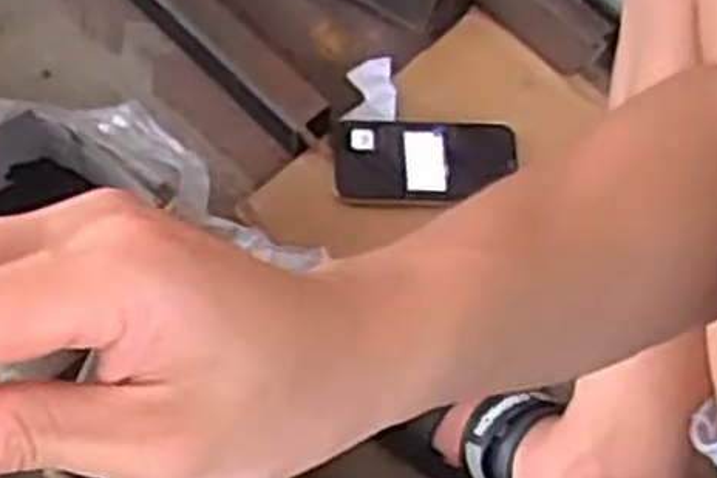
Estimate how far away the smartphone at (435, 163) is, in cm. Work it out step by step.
Opposite edges: (333, 163), (518, 163)
Physical size across the view: about 14.2 cm
Size in the image = 518 - 333 = 185 px
Focal length: about 1160 px
Distance from the camera = focal length * physical size / size in the image = 1160 * 14.2 / 185 = 89.0 cm
